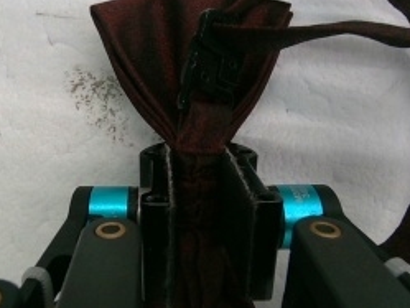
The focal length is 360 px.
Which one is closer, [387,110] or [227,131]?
[227,131]

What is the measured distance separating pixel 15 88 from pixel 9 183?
0.033m

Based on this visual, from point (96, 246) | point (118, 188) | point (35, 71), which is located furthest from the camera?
point (35, 71)

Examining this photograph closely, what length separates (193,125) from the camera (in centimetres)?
9.1

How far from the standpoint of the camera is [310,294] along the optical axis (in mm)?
69

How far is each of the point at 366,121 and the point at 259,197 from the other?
2.32 inches

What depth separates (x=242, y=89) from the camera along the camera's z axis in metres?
0.097

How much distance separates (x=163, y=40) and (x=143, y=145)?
0.099 feet

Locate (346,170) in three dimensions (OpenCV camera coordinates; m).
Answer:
(0.043, 0.005, 0.117)

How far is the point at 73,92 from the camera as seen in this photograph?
4.52 inches

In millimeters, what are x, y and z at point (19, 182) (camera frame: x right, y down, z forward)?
(-62, 9, 113)

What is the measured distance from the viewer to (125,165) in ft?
0.373

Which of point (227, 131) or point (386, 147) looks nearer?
point (227, 131)

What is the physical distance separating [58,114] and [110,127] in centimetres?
1.9

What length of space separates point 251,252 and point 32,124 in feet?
0.272

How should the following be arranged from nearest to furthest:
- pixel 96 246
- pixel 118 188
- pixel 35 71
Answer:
pixel 96 246
pixel 118 188
pixel 35 71

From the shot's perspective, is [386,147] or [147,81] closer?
[147,81]

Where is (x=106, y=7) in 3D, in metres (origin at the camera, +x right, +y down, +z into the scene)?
(-0.027, -0.041, 0.096)

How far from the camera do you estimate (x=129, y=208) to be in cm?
8.0

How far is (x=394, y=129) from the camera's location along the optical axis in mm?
119

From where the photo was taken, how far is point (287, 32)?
0.293ft

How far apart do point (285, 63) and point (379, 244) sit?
5.5 centimetres

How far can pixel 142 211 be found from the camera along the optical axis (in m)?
0.076
